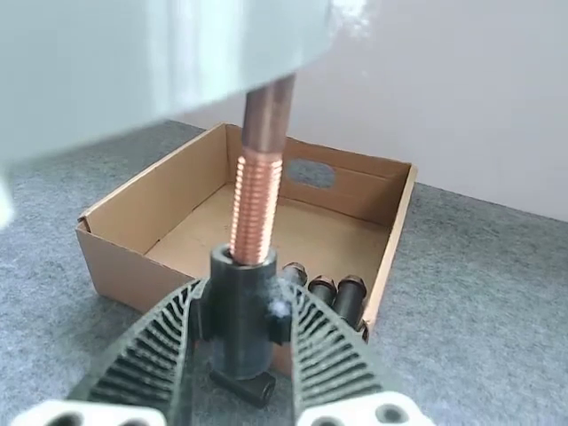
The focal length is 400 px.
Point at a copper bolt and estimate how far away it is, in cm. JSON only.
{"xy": [267, 113], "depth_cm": 8.2}
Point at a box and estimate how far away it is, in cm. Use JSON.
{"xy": [146, 237], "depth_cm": 32.5}
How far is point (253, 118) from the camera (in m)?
0.08
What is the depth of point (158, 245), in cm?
33.9
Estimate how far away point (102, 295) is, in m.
0.29
